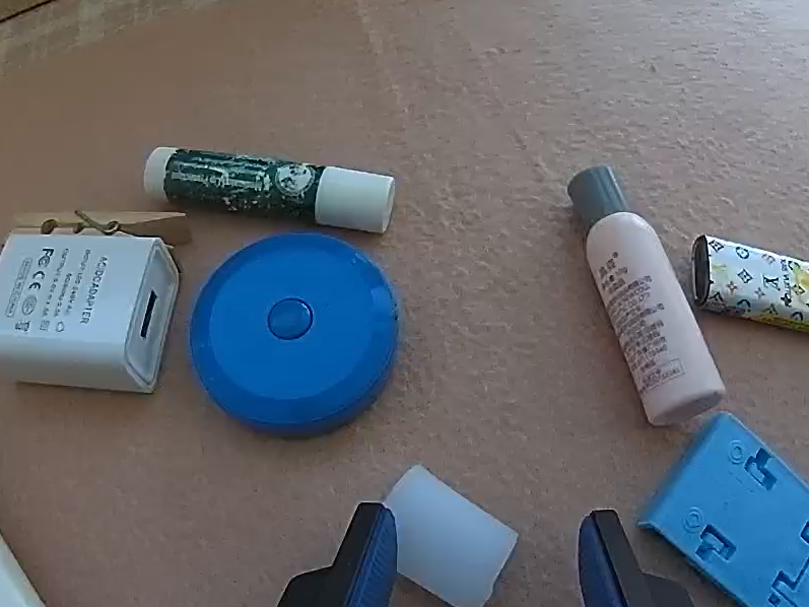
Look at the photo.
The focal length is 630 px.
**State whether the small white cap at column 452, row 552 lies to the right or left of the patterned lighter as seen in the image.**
Left.

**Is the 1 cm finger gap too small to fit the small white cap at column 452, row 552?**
Yep.

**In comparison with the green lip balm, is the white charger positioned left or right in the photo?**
Left.

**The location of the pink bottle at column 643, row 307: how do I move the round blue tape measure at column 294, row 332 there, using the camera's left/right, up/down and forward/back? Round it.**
Right by 8 cm, up by 1 cm and forward by 1 cm.

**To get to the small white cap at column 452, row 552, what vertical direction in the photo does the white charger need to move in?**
Down.

